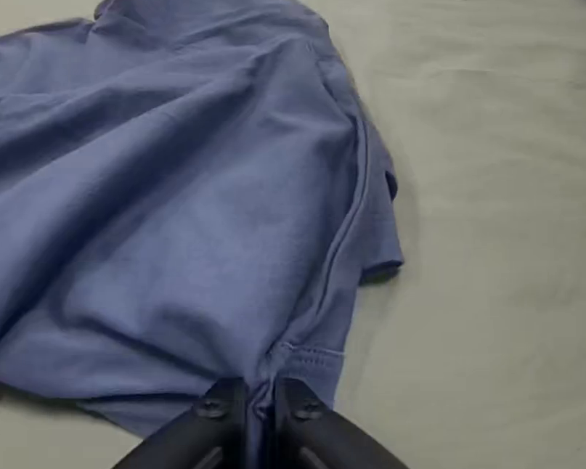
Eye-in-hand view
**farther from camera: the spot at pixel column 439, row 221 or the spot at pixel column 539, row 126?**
spot at pixel column 539, row 126

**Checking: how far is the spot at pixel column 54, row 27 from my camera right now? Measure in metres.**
0.287

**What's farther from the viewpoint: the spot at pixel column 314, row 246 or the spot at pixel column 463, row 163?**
spot at pixel column 463, row 163

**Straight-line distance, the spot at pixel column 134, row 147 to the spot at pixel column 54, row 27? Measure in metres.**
0.240

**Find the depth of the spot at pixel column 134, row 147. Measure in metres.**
0.155

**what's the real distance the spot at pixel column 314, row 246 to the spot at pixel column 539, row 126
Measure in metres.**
0.164

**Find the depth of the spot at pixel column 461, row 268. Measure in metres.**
0.150

